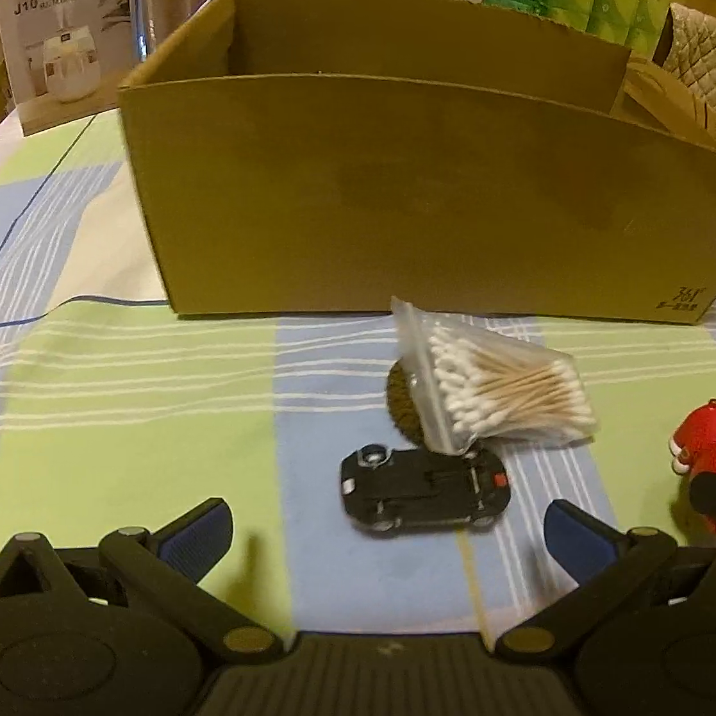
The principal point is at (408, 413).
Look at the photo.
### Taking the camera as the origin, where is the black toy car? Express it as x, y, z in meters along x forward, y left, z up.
0.176, 0.000, -0.038

